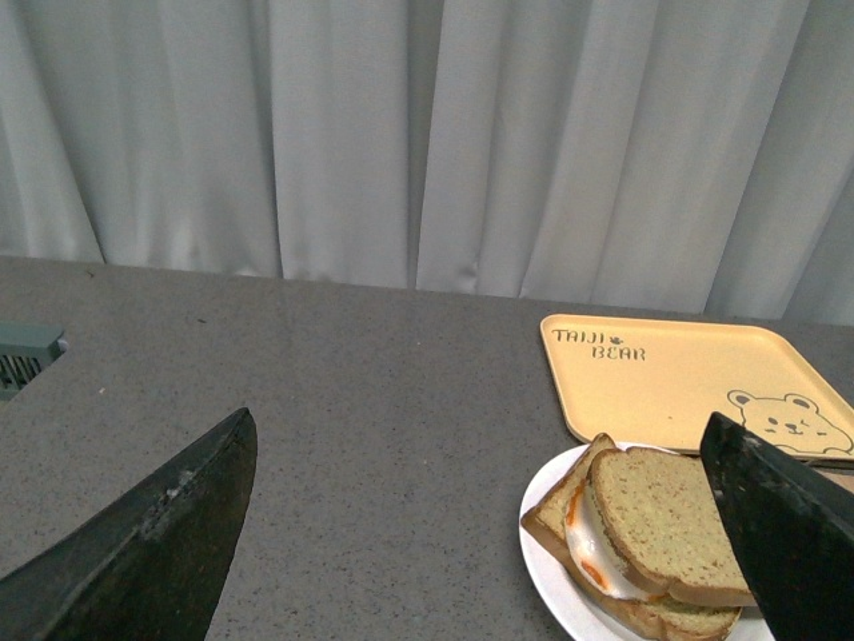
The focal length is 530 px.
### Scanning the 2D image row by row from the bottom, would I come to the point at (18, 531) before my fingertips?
yes

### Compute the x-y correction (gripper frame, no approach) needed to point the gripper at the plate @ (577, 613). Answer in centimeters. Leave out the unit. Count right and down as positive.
9, 26

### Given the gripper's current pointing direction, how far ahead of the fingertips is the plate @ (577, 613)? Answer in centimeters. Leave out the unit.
12

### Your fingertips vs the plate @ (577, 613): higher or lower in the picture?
higher

